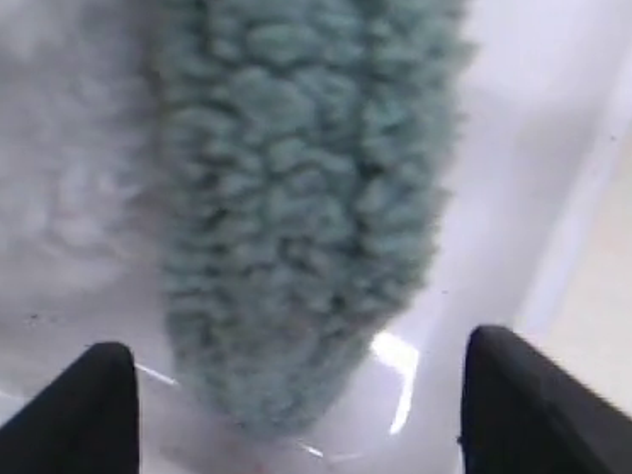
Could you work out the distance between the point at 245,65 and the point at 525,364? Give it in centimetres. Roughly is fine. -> About 5 cm, straight-line.
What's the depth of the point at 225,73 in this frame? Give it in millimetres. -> Its depth is about 80 mm.
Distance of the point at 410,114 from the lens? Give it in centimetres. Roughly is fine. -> 8 cm or so.
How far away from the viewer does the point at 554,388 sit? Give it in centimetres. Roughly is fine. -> About 10 cm.
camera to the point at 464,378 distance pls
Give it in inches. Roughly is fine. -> It's 5 in away.
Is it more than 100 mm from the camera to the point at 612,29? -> yes
